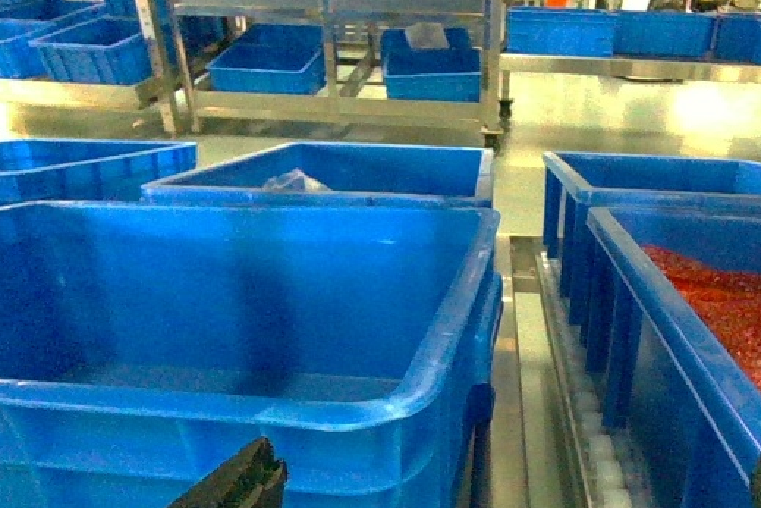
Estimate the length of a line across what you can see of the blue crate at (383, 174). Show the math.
True size: about 35.3 cm
Edge pixels: (188, 172), (492, 176)
Size in the image = sqrt((492 - 188)^2 + (176 - 172)^2) = 304 px
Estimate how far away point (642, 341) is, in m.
0.407
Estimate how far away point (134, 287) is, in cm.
52.9
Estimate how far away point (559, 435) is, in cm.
62.8
